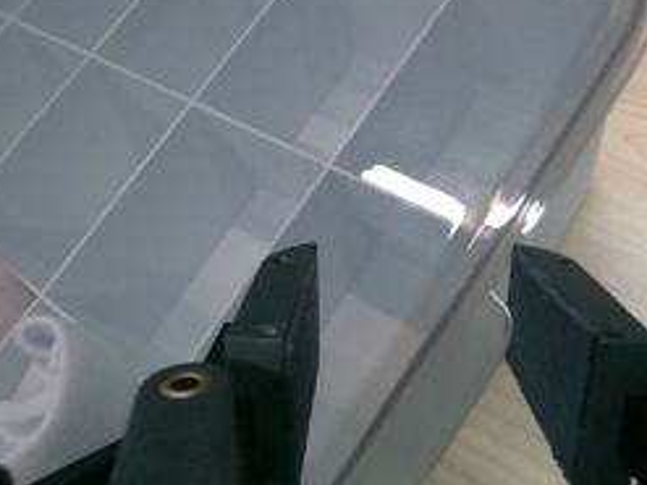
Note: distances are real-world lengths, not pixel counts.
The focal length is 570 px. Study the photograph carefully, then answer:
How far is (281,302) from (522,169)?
0.07 meters

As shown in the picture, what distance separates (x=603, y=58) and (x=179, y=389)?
0.12 meters

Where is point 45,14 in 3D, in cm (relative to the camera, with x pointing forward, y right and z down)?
(25.5, -11.9, -9.8)

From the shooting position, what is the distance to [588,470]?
0.07 m

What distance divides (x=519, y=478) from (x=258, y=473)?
11.9cm

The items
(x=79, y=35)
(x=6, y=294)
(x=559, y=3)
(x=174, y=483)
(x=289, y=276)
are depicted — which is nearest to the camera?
(x=174, y=483)

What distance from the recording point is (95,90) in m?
0.23

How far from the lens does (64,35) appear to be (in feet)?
0.80

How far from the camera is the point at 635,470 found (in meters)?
0.07

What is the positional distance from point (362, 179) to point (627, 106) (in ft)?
0.36

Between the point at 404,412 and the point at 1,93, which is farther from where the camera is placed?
the point at 1,93

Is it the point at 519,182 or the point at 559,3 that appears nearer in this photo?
the point at 519,182

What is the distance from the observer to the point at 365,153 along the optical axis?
0.566 ft

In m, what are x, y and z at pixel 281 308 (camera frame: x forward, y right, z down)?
(0.080, -0.006, 0.009)

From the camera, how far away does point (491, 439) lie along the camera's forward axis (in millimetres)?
172

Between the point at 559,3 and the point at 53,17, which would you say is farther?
the point at 53,17

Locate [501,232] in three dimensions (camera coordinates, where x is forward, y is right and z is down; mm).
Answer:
(96, 31, -2)

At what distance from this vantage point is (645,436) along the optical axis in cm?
6.8

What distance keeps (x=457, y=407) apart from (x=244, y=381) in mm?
102

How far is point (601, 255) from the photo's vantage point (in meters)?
0.18

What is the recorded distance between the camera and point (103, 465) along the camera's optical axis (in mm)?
68

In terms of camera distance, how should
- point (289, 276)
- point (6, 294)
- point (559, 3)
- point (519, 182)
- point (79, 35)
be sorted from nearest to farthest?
1. point (289, 276)
2. point (519, 182)
3. point (559, 3)
4. point (6, 294)
5. point (79, 35)

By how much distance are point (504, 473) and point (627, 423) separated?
4.23 inches
